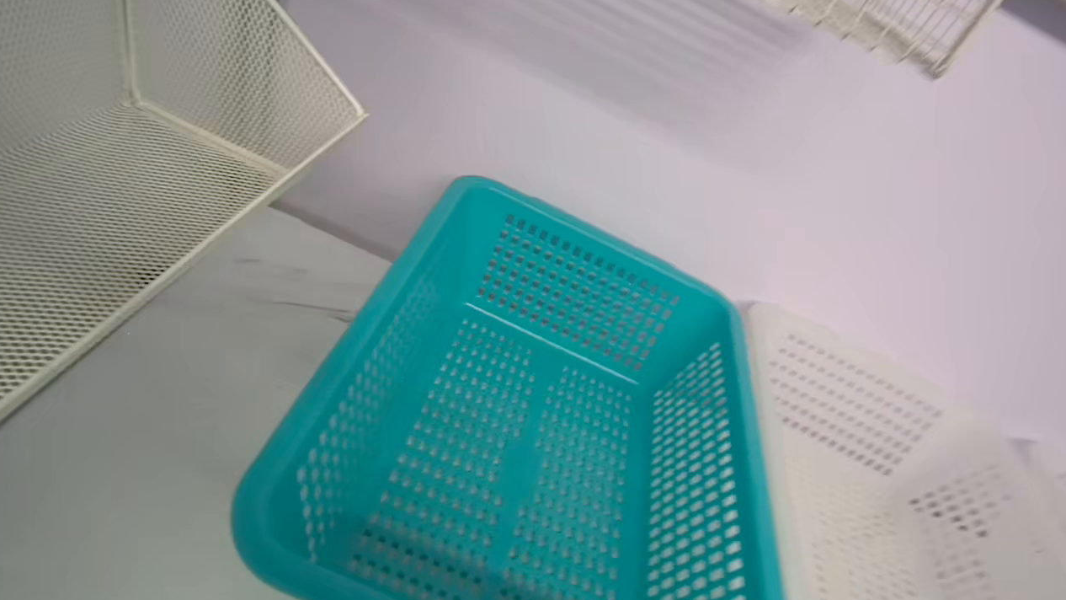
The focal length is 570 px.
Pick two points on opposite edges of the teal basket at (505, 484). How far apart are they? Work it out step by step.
Physical size ≈ 25.8 cm
Edge pixels: (327, 357), (778, 579)
Apparent size = √((778 − 327)² + (579 − 357)²) = 503 px
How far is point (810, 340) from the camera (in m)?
0.515
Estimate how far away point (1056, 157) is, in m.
0.407
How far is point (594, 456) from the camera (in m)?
0.455
